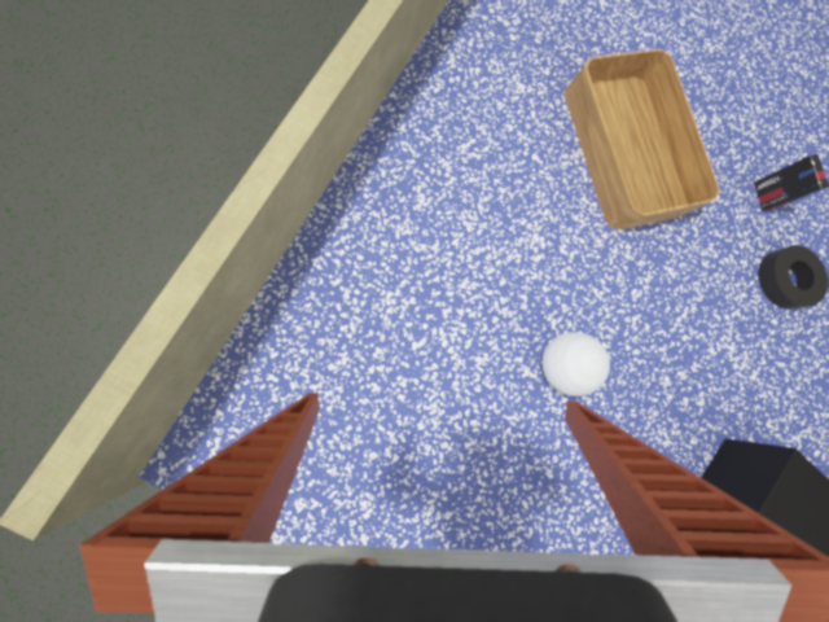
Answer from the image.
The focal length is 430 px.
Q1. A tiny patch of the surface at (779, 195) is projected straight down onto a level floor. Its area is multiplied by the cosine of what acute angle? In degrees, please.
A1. approximately 90°

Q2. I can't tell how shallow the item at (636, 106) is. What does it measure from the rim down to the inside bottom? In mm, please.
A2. approximately 39 mm

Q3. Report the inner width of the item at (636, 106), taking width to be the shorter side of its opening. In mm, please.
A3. approximately 100 mm

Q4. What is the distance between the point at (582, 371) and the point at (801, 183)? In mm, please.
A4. approximately 329 mm

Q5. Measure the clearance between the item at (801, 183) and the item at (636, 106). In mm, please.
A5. approximately 94 mm

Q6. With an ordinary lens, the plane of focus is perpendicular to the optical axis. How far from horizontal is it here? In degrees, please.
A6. approximately 14°

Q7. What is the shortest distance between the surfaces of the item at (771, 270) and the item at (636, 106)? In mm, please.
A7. approximately 102 mm

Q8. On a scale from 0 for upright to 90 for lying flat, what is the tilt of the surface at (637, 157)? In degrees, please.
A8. approximately 90°

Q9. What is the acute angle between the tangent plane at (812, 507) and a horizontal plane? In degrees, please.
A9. approximately 0°

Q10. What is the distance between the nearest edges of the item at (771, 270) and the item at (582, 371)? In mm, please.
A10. approximately 229 mm

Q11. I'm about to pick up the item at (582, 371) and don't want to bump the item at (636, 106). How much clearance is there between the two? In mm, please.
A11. approximately 130 mm

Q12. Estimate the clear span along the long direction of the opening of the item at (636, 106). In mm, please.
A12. approximately 166 mm

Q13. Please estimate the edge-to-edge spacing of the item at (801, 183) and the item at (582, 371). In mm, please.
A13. approximately 283 mm

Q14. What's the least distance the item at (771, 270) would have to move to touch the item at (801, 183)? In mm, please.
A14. approximately 46 mm

